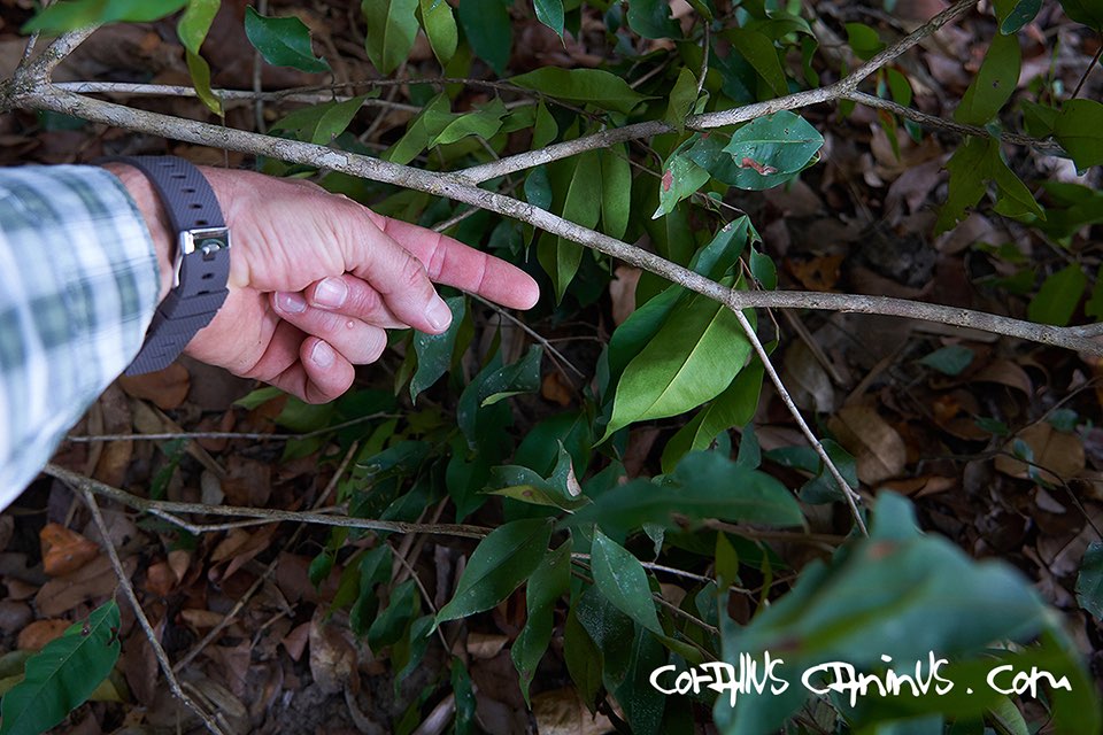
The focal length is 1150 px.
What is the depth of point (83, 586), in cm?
59.9
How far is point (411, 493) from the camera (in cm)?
54.1
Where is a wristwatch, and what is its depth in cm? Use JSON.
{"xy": [189, 257], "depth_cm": 41.9}
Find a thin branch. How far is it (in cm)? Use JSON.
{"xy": [540, 222], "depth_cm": 44.1}
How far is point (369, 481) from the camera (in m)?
0.547
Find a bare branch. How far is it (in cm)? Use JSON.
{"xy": [256, 512], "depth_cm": 51.4}
